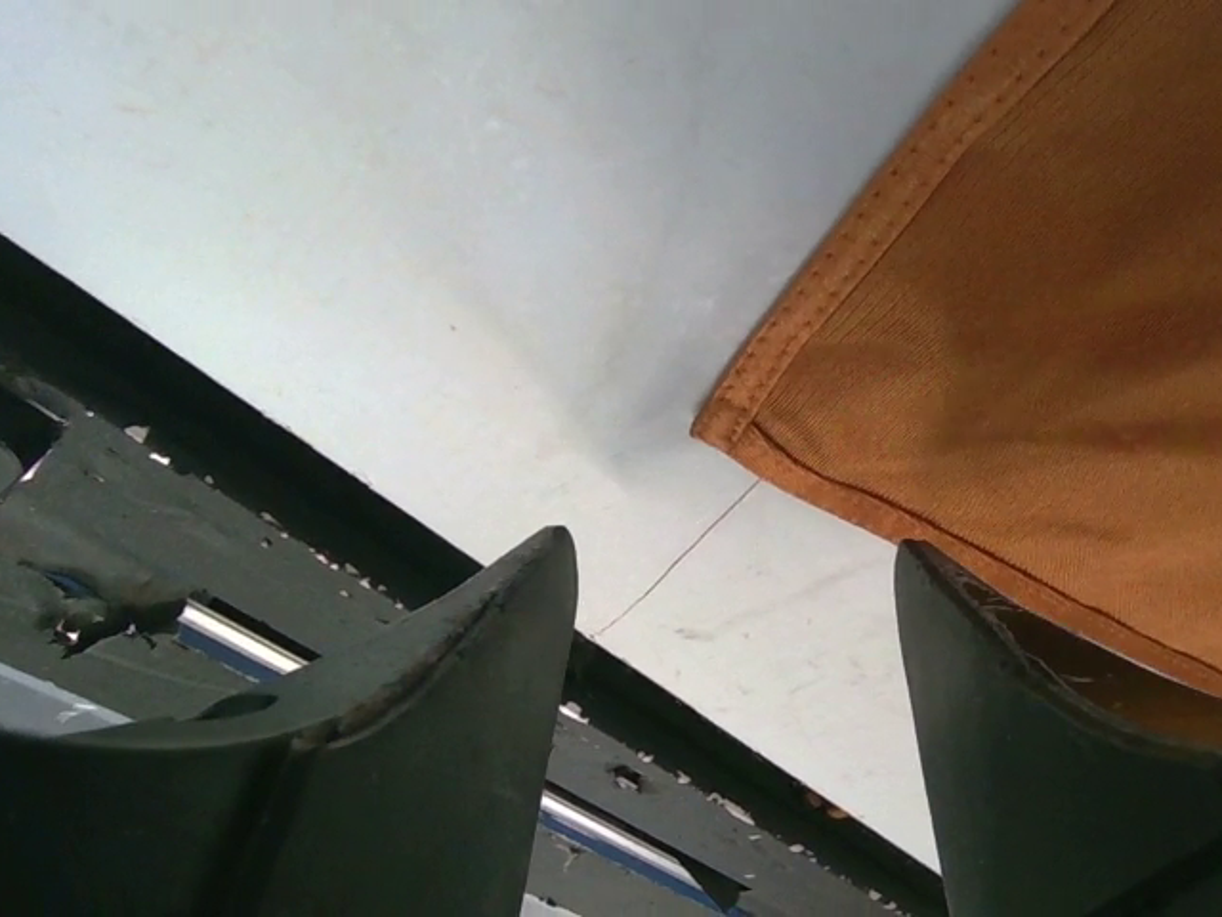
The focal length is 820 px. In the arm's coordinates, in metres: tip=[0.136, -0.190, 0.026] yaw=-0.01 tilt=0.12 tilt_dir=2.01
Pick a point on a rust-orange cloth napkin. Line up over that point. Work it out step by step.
Rust-orange cloth napkin: pixel (1138, 362)
Spot straight below the gripper: (732, 480)
Gap right in the image ≈ 0.068 m
Gap up in the image ≈ 0.033 m
Image right, in the arm's axes = (cos(yaw), sin(yaw)) = (cos(-0.01), sin(-0.01)) = (1.000, -0.010)
Image up, in the arm's axes = (-sin(yaw), cos(yaw)) = (0.010, 1.000)
Move = gap right · image right + gap up · image up = 0.068 · (1.000, -0.010) + 0.033 · (0.010, 1.000) = (0.068, 0.032) m
Goal = tip + move = (0.136, -0.190) + (0.068, 0.032) = (0.204, -0.158) m
Length of the move = √(0.068² + 0.032²) = 0.075 m
Lined up before moving (within 0.02 m)? 0.075 ≥ 0.02, so no
